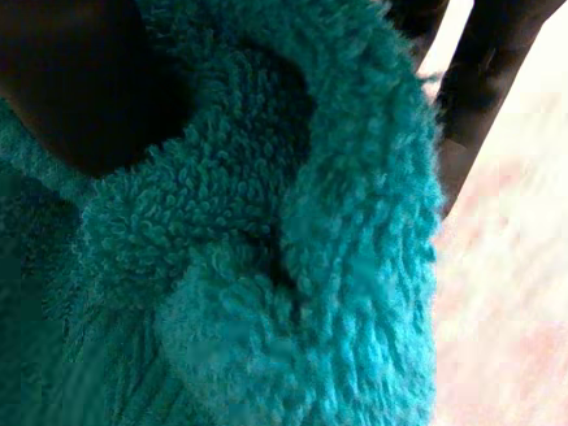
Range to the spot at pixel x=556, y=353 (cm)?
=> 60.1 cm
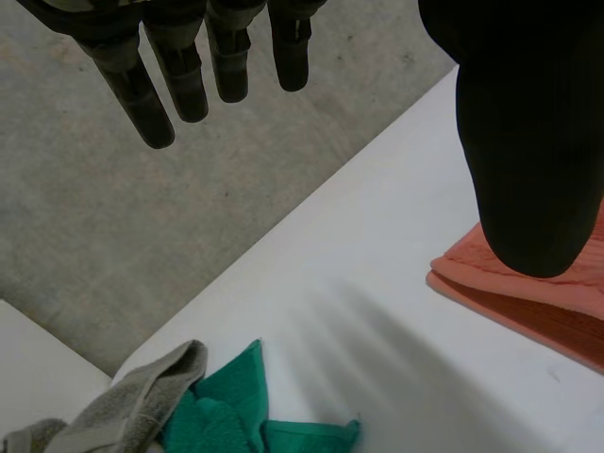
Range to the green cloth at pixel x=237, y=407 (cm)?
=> 32.6 cm
